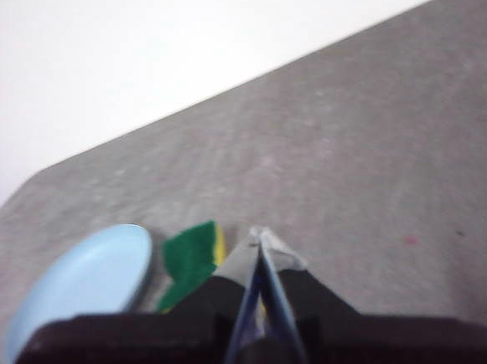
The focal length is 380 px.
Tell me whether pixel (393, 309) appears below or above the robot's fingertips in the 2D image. below
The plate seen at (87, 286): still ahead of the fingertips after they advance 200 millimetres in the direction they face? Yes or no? yes
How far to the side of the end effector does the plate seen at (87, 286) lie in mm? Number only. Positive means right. -216
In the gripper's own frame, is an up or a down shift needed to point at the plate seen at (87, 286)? down
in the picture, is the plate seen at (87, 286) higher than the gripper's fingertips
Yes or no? no
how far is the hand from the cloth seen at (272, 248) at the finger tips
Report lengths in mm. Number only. 20
